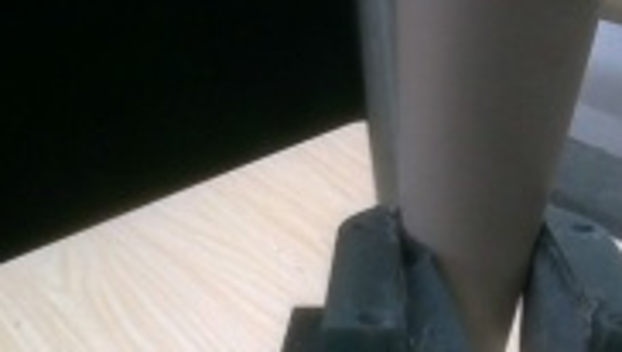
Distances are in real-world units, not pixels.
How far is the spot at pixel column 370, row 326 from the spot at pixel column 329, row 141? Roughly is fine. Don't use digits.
Seventy-one centimetres.
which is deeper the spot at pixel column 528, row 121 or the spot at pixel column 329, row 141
The spot at pixel column 329, row 141.
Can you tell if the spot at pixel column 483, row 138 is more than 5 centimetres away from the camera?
Yes.
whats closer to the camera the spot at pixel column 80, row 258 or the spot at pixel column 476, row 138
The spot at pixel column 476, row 138.
